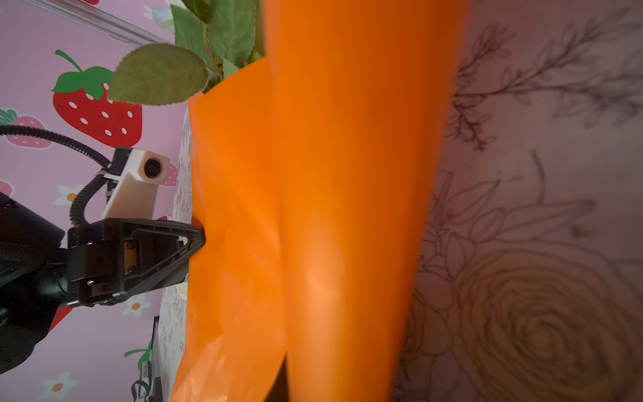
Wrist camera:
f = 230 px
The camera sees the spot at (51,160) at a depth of 52.6 centimeters.
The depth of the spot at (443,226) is 7.2 centimeters.
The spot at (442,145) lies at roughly 7.5 centimeters from the camera.
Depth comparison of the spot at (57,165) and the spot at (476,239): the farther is the spot at (57,165).
